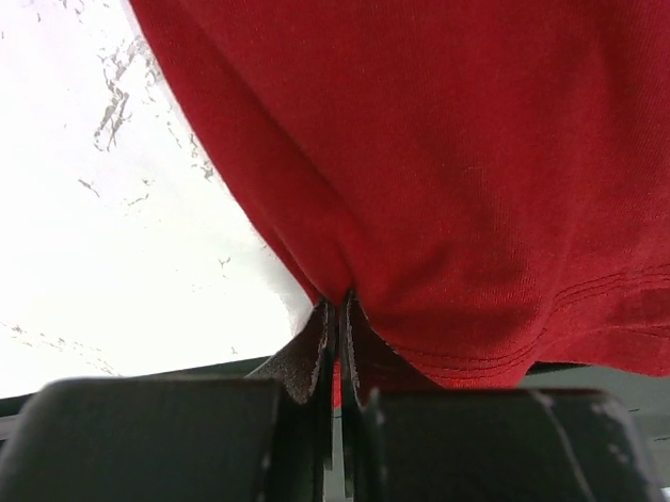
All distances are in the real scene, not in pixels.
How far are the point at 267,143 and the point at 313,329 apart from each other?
2.08 inches

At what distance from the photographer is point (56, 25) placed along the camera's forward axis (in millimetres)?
101

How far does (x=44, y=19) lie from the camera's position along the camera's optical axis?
3.95 inches

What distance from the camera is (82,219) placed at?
12.8 centimetres

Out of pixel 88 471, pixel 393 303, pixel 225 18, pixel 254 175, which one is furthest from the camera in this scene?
pixel 393 303

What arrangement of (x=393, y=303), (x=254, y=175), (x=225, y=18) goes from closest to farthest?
(x=225, y=18), (x=254, y=175), (x=393, y=303)

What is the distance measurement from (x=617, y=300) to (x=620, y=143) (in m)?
0.061

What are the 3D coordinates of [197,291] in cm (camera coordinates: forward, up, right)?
(14.6, -1.4, -4.8)

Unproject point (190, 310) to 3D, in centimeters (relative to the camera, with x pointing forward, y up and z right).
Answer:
(15.0, -2.1, -5.2)

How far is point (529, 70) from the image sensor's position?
10.8 centimetres

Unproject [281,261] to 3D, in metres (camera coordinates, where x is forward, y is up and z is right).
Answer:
(0.141, -0.004, -0.018)

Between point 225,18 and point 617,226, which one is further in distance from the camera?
point 617,226

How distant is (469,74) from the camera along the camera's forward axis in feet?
0.349

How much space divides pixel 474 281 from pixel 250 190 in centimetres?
7.7

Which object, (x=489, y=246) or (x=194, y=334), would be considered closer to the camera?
(x=489, y=246)

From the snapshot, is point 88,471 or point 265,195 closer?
point 88,471

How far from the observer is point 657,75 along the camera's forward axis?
0.354 feet

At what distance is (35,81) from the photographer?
0.107 metres

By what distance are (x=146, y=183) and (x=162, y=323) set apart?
55mm

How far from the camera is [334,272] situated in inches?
5.28

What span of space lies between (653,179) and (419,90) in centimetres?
7.8

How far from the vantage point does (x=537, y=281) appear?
13.5 cm

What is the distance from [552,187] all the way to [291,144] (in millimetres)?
78
